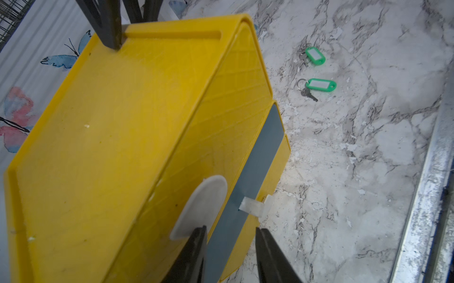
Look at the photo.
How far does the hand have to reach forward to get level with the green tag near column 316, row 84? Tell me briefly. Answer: About 232 millimeters, forward only.
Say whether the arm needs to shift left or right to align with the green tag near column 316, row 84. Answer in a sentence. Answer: Pretty sure it's right.
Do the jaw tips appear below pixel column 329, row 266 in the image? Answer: No.
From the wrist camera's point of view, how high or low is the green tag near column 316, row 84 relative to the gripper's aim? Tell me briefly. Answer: Just 50 millimeters up.
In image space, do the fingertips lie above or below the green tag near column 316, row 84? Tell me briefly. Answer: The fingertips appear below the green tag near column 316, row 84 in the photo.
